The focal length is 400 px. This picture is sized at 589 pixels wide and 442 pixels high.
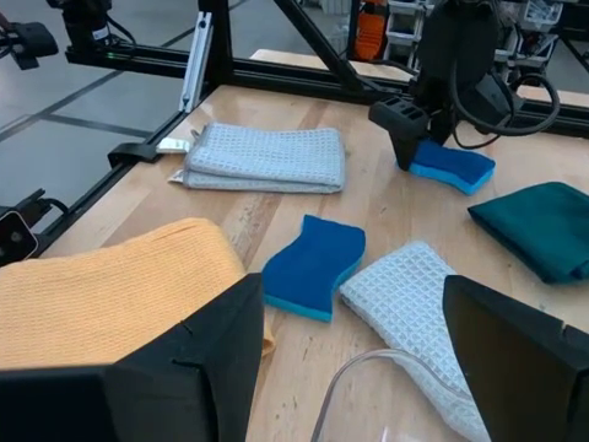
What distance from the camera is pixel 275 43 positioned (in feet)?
10.51

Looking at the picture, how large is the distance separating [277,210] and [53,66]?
10.053ft

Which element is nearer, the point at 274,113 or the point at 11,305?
the point at 11,305

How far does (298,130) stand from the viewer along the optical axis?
0.55 m

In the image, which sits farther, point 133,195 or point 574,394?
point 133,195

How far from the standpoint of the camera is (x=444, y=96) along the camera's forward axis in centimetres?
41.1

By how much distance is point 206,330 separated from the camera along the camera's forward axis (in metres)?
0.07

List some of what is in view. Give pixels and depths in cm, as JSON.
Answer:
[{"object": "sponge", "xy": [457, 168], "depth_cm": 44.9}]

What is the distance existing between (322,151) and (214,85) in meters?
0.27

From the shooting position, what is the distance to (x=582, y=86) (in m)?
2.82

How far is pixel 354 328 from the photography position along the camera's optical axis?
308 mm

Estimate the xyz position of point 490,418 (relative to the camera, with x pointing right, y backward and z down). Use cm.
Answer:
(4.2, -8.1, 4.2)

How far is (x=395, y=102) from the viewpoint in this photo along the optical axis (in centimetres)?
41.8

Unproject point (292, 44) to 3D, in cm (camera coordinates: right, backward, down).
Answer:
(-1.0, -319.0, -141.4)

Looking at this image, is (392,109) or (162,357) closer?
(162,357)

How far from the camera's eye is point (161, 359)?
0.06 m

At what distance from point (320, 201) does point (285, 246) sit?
0.256 ft

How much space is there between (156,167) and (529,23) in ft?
6.59
